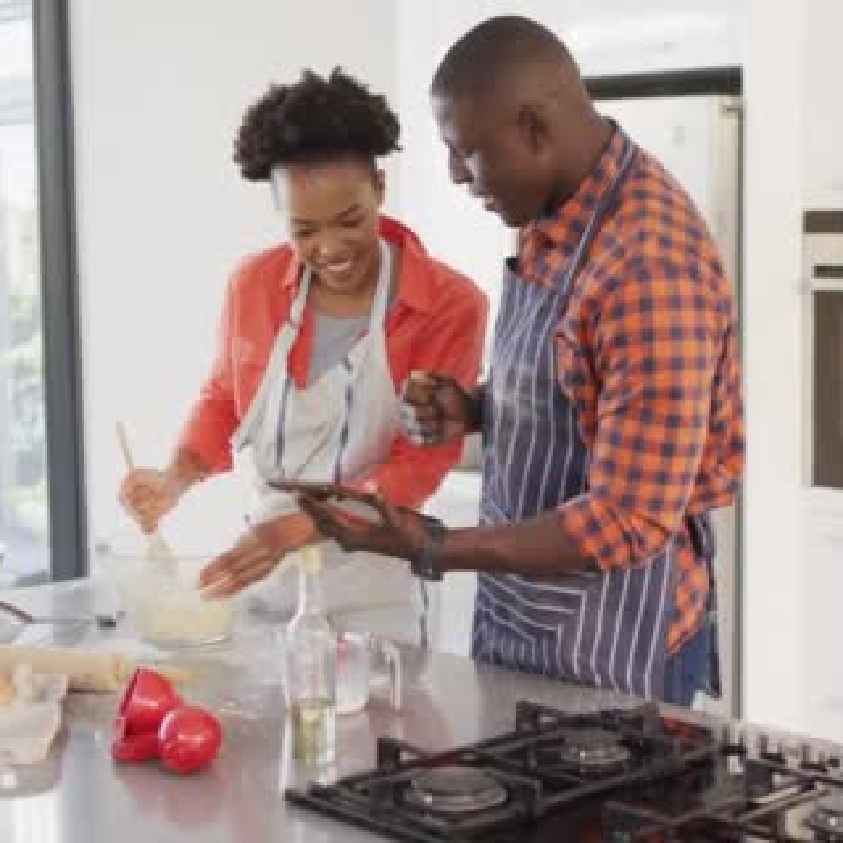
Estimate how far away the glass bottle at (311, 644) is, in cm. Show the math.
Endpoints: (309, 547), (309, 766)
True size ≈ 21.3 cm
Size in pixels = 766 − 547 = 219 px
Focal length ≈ 1800 px
Depth = focal length × true size / size in pixels = 1800 × 21.3 / 219 = 175.1 cm
